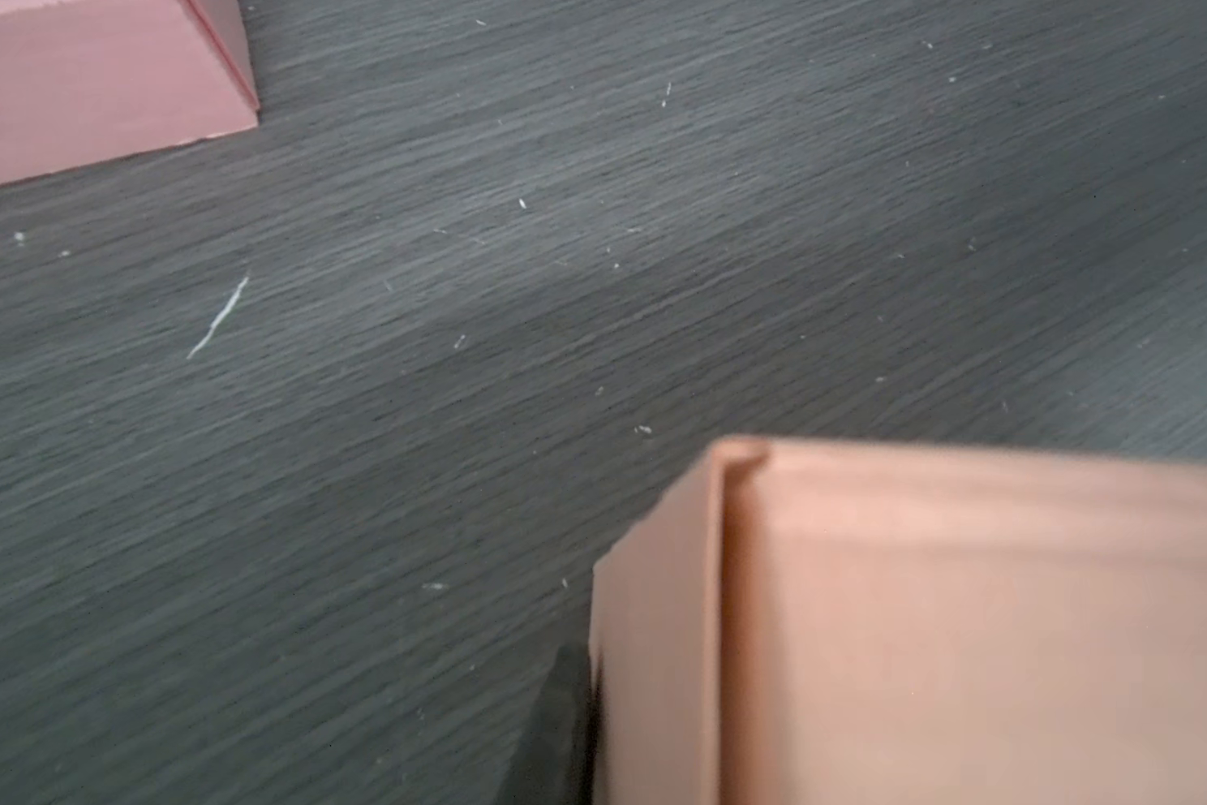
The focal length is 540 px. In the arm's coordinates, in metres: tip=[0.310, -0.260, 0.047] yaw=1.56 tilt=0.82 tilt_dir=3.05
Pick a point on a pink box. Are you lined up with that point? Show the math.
Pink box: pixel (32, 36)
Where the gripper would land, going straight down: (598, 655)
Gap right in the image: about -0.127 m
Gap up in the image: about 0.122 m
Image right, in the arm's axes = (cos(yaw), sin(yaw)) = (cos(1.56), sin(1.56)) = (0.011, 1.000)
Image up, in the arm's axes = (-sin(yaw), cos(yaw)) = (-1.000, 0.011)
Move = gap right * image right + gap up * image up = -0.127 * (0.011, 1.000) + 0.122 * (-1.000, 0.011) = (-0.123, -0.126) m
New position = tip + move = (0.310, -0.260) + (-0.123, -0.126) = (0.187, -0.386) m
Distance to move = sqrt((-0.123)^2 + (-0.126)^2) = 0.176 m
Lined up (within 0.02 m)? 0.176 >= 0.02, so no
